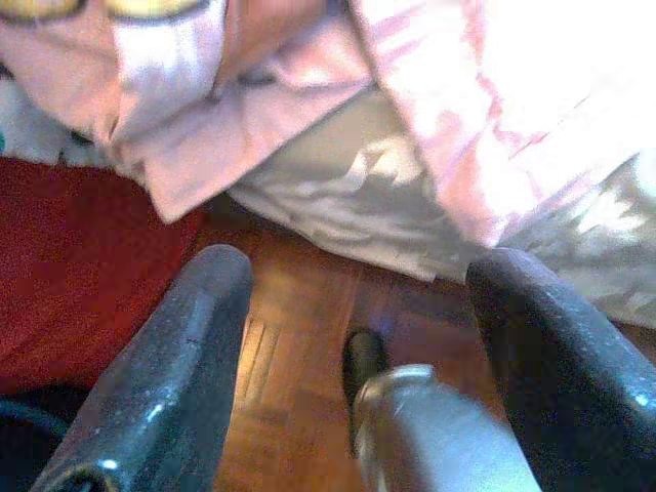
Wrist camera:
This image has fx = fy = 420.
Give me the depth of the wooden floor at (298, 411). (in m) 0.64
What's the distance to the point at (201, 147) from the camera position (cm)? 25
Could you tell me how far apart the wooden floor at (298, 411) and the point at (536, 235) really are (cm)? 48
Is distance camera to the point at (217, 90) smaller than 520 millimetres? yes
